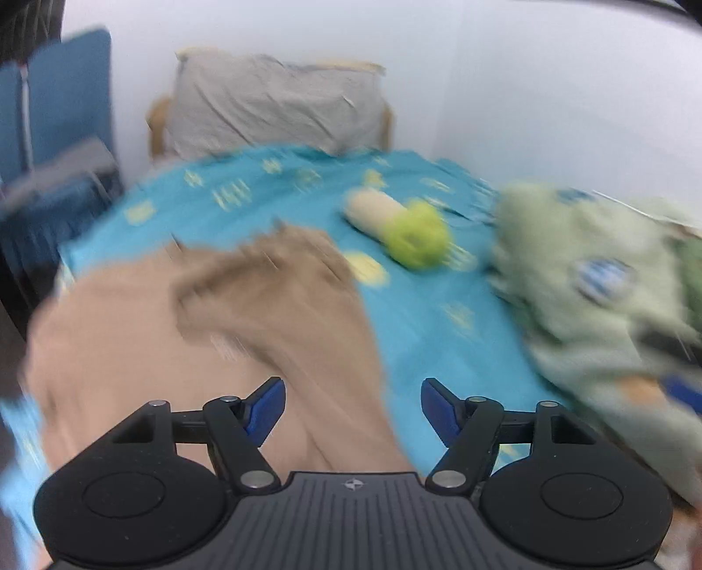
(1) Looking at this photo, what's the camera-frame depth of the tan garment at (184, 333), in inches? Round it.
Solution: Close to 12 in.
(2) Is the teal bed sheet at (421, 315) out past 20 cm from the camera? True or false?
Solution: true
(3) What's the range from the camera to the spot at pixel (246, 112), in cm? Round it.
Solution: It's 78 cm away.
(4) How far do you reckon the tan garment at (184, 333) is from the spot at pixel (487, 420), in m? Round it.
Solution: The distance is about 0.31 m.
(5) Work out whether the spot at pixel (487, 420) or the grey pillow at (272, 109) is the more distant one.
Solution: It's the grey pillow at (272, 109).
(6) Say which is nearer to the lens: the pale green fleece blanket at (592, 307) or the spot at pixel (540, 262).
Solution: The pale green fleece blanket at (592, 307) is closer.
